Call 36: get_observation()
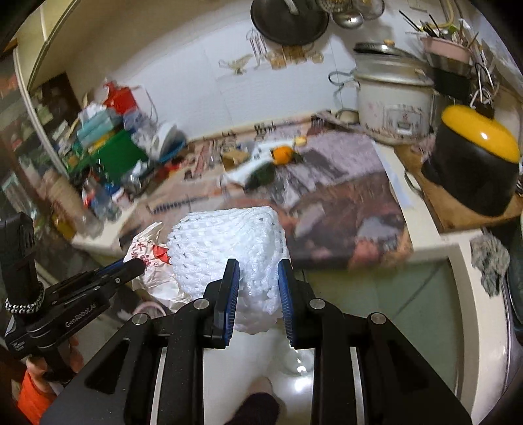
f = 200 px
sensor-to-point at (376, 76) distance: 342 millimetres
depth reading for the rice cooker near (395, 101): 352 millimetres
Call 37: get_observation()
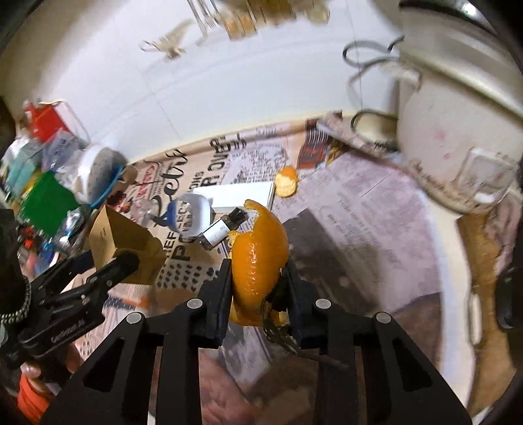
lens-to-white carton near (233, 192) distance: 340 millimetres
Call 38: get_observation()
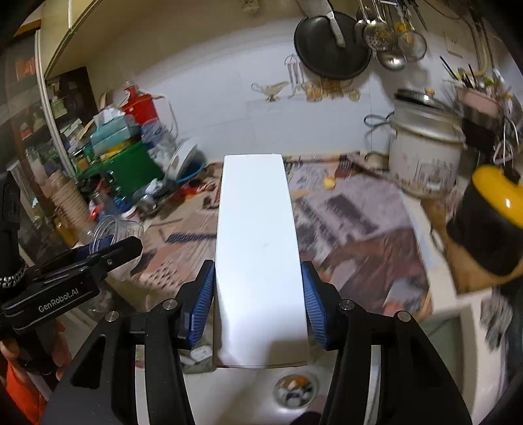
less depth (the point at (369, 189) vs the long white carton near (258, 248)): The long white carton near (258, 248)
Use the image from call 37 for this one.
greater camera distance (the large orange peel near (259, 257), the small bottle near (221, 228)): The small bottle
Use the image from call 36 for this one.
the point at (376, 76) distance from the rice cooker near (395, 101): 80 millimetres
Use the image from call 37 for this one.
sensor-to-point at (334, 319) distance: 65 millimetres
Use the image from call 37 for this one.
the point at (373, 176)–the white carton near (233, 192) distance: 242 millimetres
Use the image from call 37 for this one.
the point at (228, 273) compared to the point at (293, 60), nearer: The point at (228, 273)
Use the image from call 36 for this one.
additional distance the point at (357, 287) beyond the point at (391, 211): 90 millimetres
